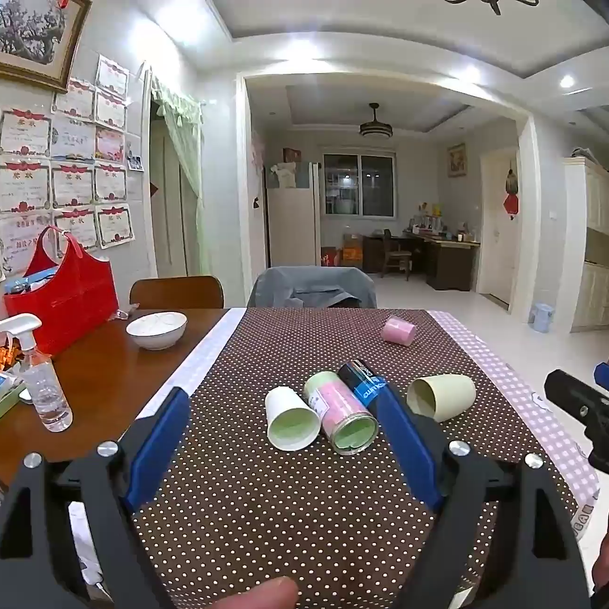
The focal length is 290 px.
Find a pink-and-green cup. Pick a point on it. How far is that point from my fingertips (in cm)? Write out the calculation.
Where the fingertips would meet: pixel (280, 390), depth: about 13.1 cm
Pink-and-green cup: pixel (342, 412), depth: about 35.4 cm
Forward = object depth - fingertip depth = 35.4 - 13.1 = 22.3 cm
Right of the fingertips: about 8.0 cm
Down from the fingertips: about 9.2 cm
Straight-line distance = sqrt(forward^2 + right^2 + down^2) = sqrt(22.3^2 + 8.0^2 + 9.2^2) = 25.4 cm
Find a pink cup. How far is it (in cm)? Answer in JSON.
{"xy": [398, 330], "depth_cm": 64.3}
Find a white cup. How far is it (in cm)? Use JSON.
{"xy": [290, 418], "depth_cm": 37.6}
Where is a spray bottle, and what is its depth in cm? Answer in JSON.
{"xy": [40, 375], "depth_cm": 35.4}
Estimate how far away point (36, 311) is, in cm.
57.7
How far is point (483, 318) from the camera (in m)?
2.630
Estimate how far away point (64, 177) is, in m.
0.805
